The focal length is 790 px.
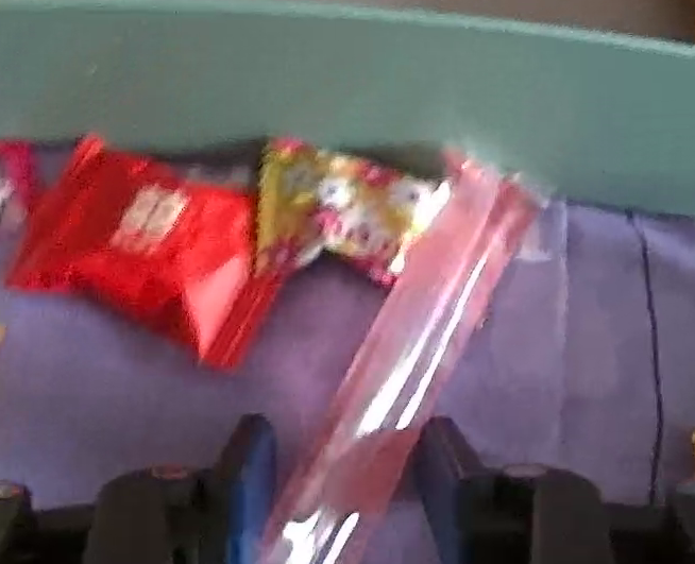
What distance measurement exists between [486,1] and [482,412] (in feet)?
0.418

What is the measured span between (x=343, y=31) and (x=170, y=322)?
0.254 ft

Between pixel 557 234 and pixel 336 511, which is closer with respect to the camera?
pixel 336 511

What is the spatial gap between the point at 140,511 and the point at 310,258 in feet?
0.350

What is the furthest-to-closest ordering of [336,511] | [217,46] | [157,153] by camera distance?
[157,153], [217,46], [336,511]

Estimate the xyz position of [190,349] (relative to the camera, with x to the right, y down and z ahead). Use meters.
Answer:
(-0.036, 0.016, 0.180)

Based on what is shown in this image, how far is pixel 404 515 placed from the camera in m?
0.160

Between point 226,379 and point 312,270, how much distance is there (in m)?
0.034

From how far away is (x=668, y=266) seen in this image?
18.5 cm

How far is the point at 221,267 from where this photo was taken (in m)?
0.184

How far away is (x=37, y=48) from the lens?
180 millimetres

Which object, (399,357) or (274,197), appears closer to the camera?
(399,357)

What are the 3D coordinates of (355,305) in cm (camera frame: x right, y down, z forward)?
(0.2, 0.6, 18.9)

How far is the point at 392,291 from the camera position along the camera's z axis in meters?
0.174

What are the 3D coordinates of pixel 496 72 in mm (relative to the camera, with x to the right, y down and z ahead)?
(31, -44, 159)

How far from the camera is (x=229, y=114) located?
191 millimetres

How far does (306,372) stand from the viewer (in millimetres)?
183

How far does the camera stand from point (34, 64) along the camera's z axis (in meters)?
0.186

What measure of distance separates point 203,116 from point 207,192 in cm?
2.0

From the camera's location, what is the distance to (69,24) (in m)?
0.171

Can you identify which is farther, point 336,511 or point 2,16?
point 2,16

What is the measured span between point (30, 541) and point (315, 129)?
128 millimetres

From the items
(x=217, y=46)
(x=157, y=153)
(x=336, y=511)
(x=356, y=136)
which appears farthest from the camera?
(x=157, y=153)
